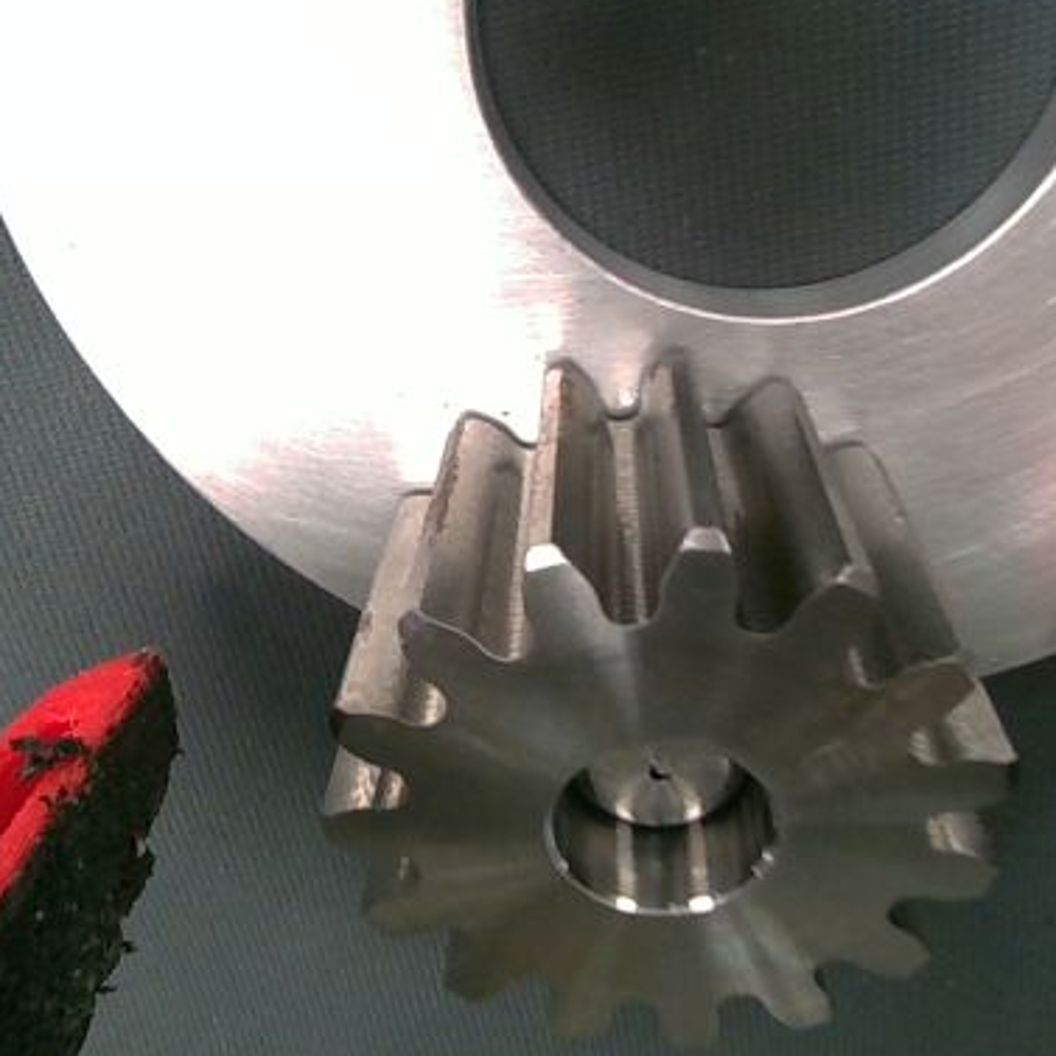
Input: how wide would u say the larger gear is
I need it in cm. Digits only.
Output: 4.8
